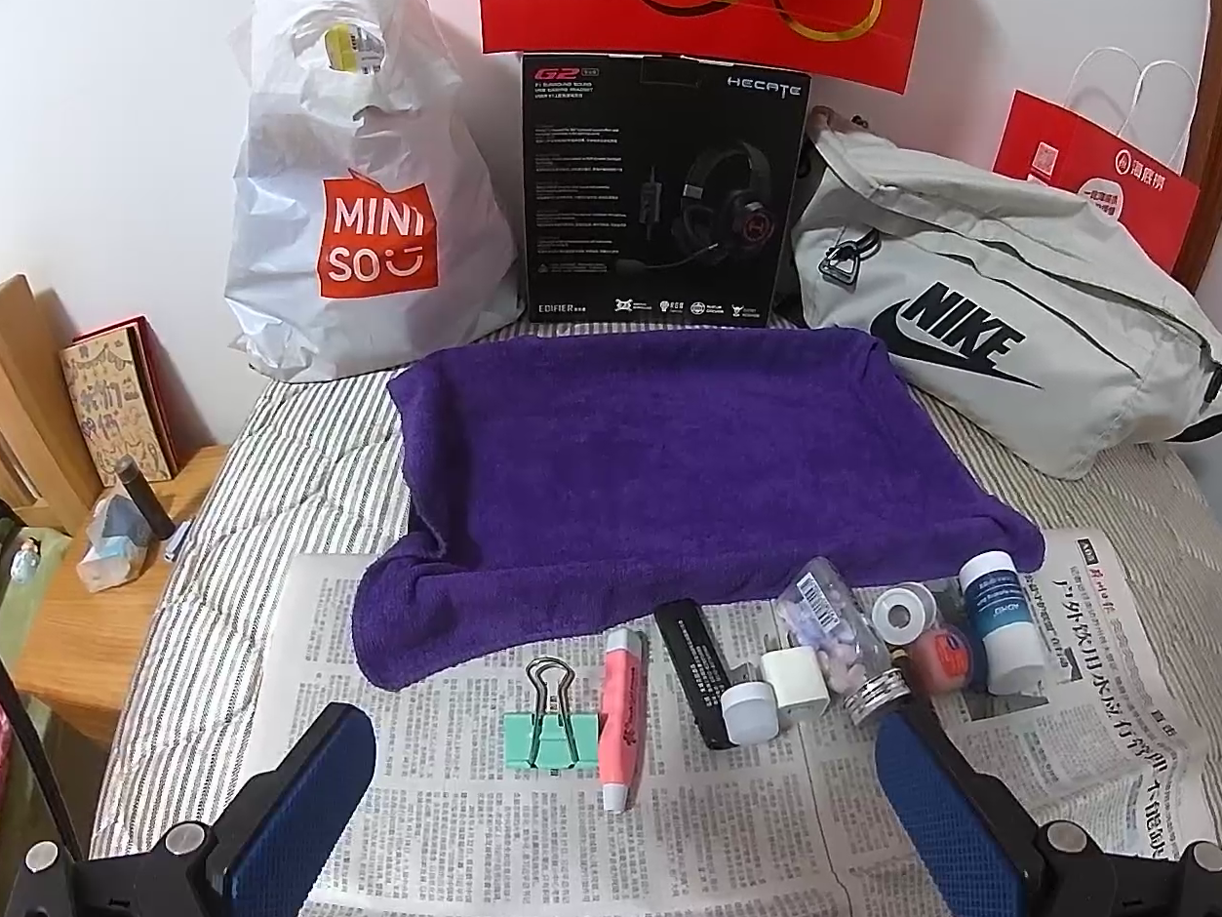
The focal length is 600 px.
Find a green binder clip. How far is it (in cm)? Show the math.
Pixel: (536, 738)
Endpoints: (508, 714), (591, 714)
Span in the image = 591 − 508 = 83 px
True span ≈ 3.9 cm
Depth = focal length × true span ÷ span in the image = 600 × 3.9 ÷ 83 = 28.2 cm
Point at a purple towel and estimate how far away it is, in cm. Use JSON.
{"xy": [585, 479], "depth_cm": 36.3}
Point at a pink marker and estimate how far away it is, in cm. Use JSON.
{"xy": [623, 707], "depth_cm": 25.9}
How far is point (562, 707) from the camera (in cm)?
27.1
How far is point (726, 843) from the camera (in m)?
0.23
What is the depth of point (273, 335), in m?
0.39
